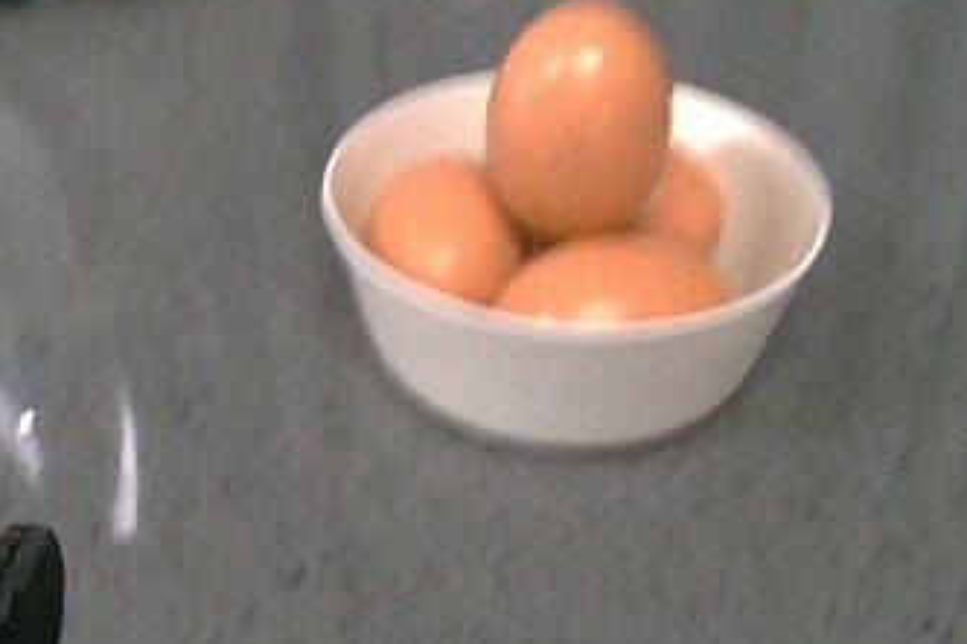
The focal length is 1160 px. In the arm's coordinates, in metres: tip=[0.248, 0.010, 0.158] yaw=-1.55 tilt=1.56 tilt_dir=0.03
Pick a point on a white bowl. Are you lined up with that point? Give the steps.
White bowl: at (516, 377)
Where the gripper would land, going straight down: below the picture
Error right in the picture ~ 0.010 m
Error up in the picture ~ 0.129 m
Picture right, in the arm's axes = (cos(yaw), sin(yaw)) = (cos(-1.55), sin(-1.55)) = (0.021, -1.000)
Picture up, in the arm's axes = (-sin(yaw), cos(yaw)) = (1.000, 0.021)
Move = error right * picture right + error up * picture up = 0.010 * (0.021, -1.000) + 0.129 * (1.000, 0.021) = (0.129, -0.007) m
New position = tip + move = (0.248, 0.010) + (0.129, -0.007) = (0.377, 0.003) m
Distance to move = sqrt(0.129**2 + (-0.007)**2) = 0.129 m
Lined up (within 0.02 m)? 0.129 >= 0.02, so no
